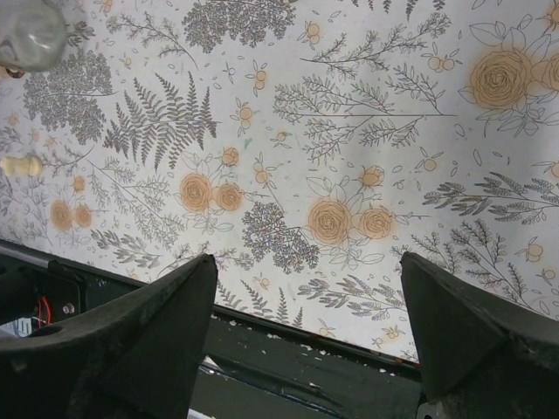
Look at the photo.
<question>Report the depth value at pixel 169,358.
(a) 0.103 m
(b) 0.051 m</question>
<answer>a</answer>
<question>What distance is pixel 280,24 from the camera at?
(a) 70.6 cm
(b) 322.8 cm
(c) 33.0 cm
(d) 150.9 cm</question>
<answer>c</answer>
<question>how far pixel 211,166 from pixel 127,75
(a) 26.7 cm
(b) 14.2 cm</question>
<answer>b</answer>
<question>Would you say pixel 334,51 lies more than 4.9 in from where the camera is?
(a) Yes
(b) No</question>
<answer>a</answer>
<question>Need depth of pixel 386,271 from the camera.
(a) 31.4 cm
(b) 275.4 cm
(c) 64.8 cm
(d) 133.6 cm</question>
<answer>a</answer>
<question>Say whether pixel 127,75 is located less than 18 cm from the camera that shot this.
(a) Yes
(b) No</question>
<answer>b</answer>
